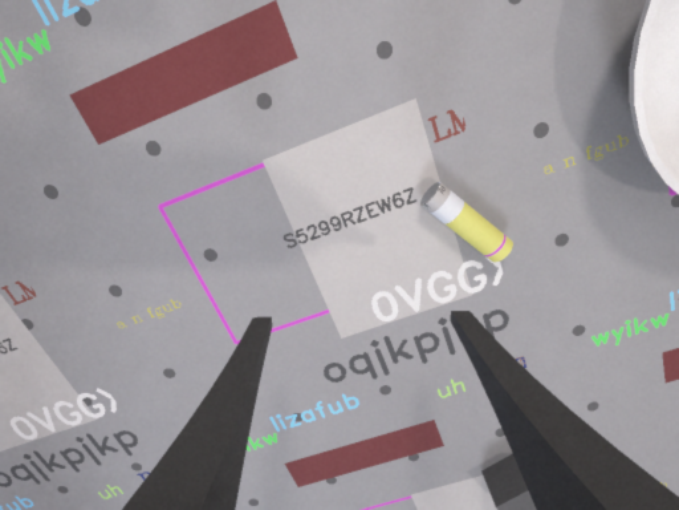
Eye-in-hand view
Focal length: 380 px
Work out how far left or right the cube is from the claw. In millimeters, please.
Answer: 100 millimeters to the right
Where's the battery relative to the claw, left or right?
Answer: right
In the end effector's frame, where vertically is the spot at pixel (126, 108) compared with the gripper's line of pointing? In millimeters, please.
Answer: 73 millimeters up
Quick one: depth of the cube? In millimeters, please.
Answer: roughly 242 millimeters
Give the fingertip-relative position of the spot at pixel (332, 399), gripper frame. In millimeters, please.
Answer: 11 millimeters to the left, 97 millimeters down, 64 millimeters forward
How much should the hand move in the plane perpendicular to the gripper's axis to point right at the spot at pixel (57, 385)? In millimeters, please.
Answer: 181 millimeters to the left, 87 millimeters down
